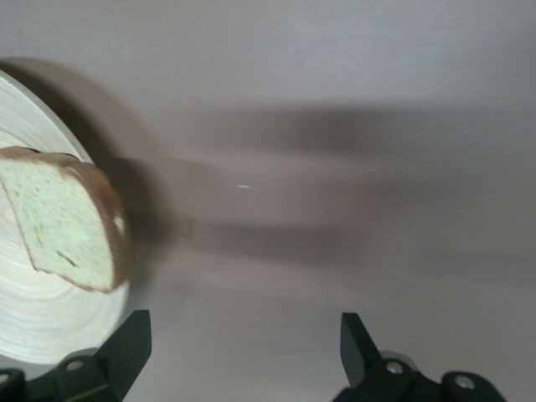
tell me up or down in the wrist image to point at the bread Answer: up
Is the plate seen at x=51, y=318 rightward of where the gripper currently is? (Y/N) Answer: N
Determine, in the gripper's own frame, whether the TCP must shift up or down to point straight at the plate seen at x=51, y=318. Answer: down
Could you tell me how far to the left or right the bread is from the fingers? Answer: 5.4 in left
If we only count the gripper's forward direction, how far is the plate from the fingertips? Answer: 6.4 in
